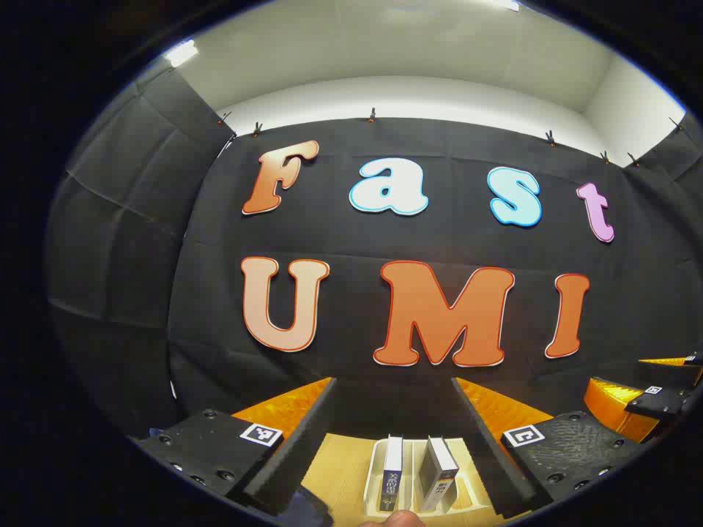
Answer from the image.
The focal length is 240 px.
From where the picture was taken, the point at (311, 364) is about 638 mm away.
Looking at the point at (399, 168) and the point at (304, 419), what sits nearer the lens is the point at (304, 419).
The point at (242, 400) has a depth from the camera of 701 mm.
Relative to the camera, the point at (205, 207) sits at a depth of 747 mm.
The point at (364, 313) has a depth from the camera of 608 mm.
Relative to the camera, the point at (326, 296) sits at a depth of 631 mm.
The straight-line distance between the point at (242, 400) and the point at (364, 313) is 664 mm.
